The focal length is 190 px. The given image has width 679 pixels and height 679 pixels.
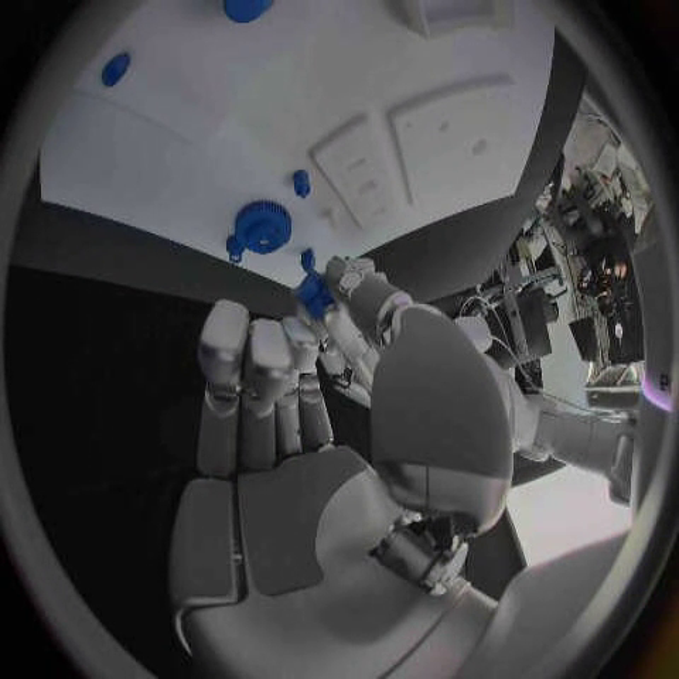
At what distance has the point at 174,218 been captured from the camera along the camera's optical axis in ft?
0.45

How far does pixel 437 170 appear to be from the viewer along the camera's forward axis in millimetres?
149

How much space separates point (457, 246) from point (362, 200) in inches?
9.42

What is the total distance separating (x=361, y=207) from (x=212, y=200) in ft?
0.49

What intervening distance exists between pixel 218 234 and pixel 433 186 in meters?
0.24

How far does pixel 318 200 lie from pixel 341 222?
0.147ft

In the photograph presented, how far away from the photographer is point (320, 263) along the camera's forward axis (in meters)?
0.29

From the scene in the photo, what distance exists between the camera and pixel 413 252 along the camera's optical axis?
30.9 centimetres

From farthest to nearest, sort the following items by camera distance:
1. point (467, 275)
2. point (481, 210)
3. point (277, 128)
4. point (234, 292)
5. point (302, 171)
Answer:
point (467, 275) → point (234, 292) → point (481, 210) → point (302, 171) → point (277, 128)

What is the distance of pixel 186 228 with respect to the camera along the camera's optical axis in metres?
0.15

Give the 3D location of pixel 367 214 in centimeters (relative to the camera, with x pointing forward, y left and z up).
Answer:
(19.9, -3.7, 11.3)

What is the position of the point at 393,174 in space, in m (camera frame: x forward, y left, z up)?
(0.152, -0.056, 0.125)

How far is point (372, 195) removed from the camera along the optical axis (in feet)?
0.57

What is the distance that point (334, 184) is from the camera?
15.3 cm

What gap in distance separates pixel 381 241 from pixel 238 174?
0.20m

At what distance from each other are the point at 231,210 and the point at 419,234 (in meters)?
0.25

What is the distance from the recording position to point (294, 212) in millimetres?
185

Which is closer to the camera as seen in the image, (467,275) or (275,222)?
(275,222)

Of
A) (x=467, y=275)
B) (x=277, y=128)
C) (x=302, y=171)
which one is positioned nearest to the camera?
(x=277, y=128)

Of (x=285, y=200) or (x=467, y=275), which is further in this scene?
(x=467, y=275)

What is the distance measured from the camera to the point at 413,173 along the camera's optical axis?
153 millimetres

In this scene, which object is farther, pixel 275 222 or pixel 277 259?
pixel 277 259

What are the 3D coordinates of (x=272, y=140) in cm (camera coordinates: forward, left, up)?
(11.0, 4.7, 11.9)
